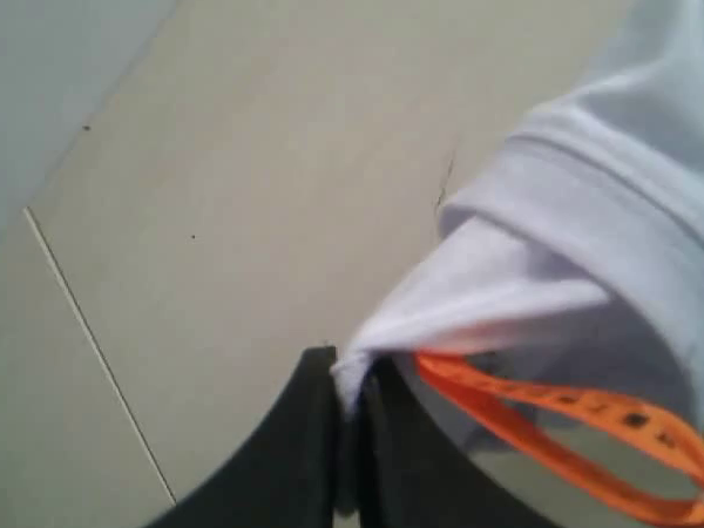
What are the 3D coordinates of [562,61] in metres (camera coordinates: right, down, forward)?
(0.145, -0.140, 0.397)

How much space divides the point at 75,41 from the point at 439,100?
14.28 inches

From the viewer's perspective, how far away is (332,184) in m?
0.477

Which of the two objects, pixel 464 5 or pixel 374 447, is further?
pixel 464 5

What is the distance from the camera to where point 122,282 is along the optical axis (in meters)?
0.587

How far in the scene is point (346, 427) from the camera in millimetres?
101

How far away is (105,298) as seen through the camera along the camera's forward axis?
1.958 ft

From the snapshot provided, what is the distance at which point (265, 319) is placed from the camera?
0.497m

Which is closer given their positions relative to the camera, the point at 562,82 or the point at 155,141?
the point at 562,82

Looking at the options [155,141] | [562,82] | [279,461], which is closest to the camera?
[279,461]

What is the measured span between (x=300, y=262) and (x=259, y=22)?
0.767 feet

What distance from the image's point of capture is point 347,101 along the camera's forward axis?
47.8 centimetres

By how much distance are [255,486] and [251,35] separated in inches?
20.94

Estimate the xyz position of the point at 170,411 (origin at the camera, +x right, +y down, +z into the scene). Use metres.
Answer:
(-0.167, 0.136, 0.541)

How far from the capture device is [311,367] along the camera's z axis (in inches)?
4.15

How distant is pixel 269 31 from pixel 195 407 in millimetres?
351

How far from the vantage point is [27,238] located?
66.9 cm
